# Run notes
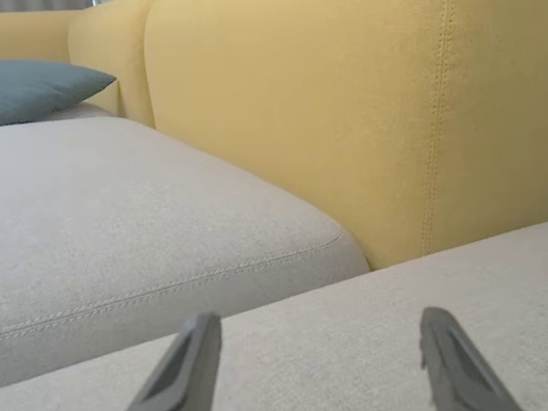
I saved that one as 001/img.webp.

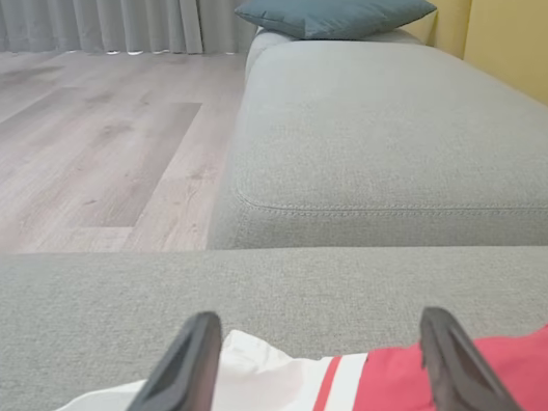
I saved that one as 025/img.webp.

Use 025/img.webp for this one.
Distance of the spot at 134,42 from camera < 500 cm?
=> Yes
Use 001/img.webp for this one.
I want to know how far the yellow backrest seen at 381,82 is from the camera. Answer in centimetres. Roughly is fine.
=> 60 cm from the camera.
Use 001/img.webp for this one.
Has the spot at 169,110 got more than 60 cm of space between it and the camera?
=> Yes
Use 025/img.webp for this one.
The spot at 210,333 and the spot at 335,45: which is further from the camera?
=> The spot at 335,45 is deeper.
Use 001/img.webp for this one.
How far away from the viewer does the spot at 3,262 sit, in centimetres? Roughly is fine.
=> 52 cm or so.
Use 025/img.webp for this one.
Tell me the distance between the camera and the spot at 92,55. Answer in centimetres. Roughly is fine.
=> Approximately 349 cm.
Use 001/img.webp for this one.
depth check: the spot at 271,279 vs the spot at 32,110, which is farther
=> The spot at 32,110, I'd say.
